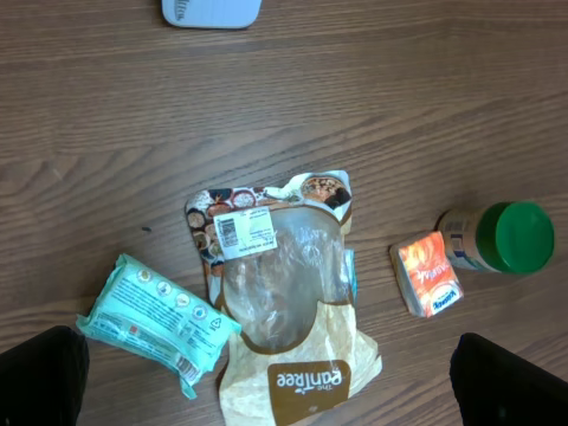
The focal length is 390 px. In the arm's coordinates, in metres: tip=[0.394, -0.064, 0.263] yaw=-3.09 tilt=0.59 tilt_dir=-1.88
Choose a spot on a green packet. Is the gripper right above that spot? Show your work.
Green packet: pixel (150, 318)
Spot straight below the gripper: (196, 276)
Offset right in the picture ≈ -0.039 m
Offset up in the picture ≈ -0.033 m
Picture right, in the arm's axes = (cos(yaw), sin(yaw)) = (cos(-3.09), sin(-3.09)) = (-0.999, -0.052)
Picture up, in the arm's axes = (-sin(yaw), cos(yaw)) = (0.052, -0.999)
Move = offset right × picture right + offset up × picture up = -0.039 × (-0.999, -0.052) + (-0.033) × (0.052, -0.999) = (0.037, 0.035) m
New position = tip + move = (0.394, -0.064) + (0.037, 0.035) = (0.431, -0.029) m
Length of the move = √(0.037² + 0.035²) = 0.051 m
Lined up (within 0.02 m)? 0.051 ≥ 0.02, so no
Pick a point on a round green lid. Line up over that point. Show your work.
Round green lid: pixel (516, 228)
Spot straight below the gripper: (196, 276)
Offset right in the picture ≈ 0.276 m
Offset up in the picture ≈ 0.045 m
Picture right, in the arm's axes = (cos(yaw), sin(yaw)) = (cos(-3.09), sin(-3.09)) = (-0.999, -0.052)
Picture up, in the arm's axes = (-sin(yaw), cos(yaw)) = (0.052, -0.999)
Move = offset right × picture right + offset up × picture up = 0.276 × (-0.999, -0.052) + 0.045 × (0.052, -0.999) = (-0.273, -0.059) m
New position = tip + move = (0.394, -0.064) + (-0.273, -0.059) = (0.121, -0.123) m
Length of the move = √((-0.273)² + (-0.059)²) = 0.279 m
Lined up before the move (within 0.02 m)? 0.279 ≥ 0.02, so no
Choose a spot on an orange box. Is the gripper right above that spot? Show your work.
Orange box: pixel (426, 278)
Spot straight below the gripper: (196, 276)
Offset right in the picture ≈ 0.222 m
Offset up in the picture ≈ -0.002 m
Picture right, in the arm's axes = (cos(yaw), sin(yaw)) = (cos(-3.09), sin(-3.09)) = (-0.999, -0.052)
Picture up, in the arm's axes = (-sin(yaw), cos(yaw)) = (0.052, -0.999)
Move = offset right × picture right + offset up × picture up = 0.222 × (-0.999, -0.052) + (-0.002) × (0.052, -0.999) = (-0.222, -0.010) m
New position = tip + move = (0.394, -0.064) + (-0.222, -0.010) = (0.172, -0.074) m
Length of the move = √((-0.222)² + (-0.010)²) = 0.222 m
Lined up (within 0.02 m)? 0.222 ≥ 0.02, so no
